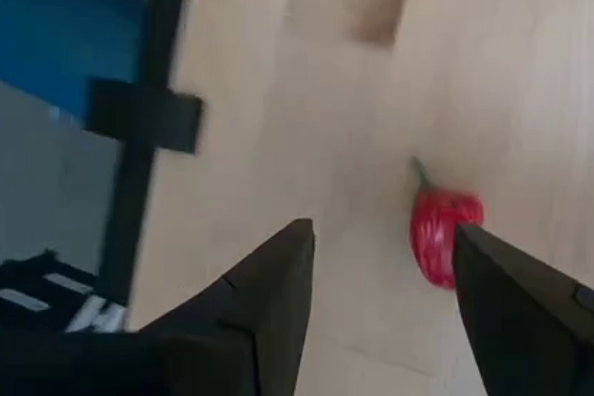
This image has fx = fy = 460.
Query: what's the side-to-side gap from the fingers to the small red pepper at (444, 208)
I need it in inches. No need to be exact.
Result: right: 1 inch
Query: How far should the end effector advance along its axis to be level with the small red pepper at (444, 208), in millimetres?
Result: ~42 millimetres
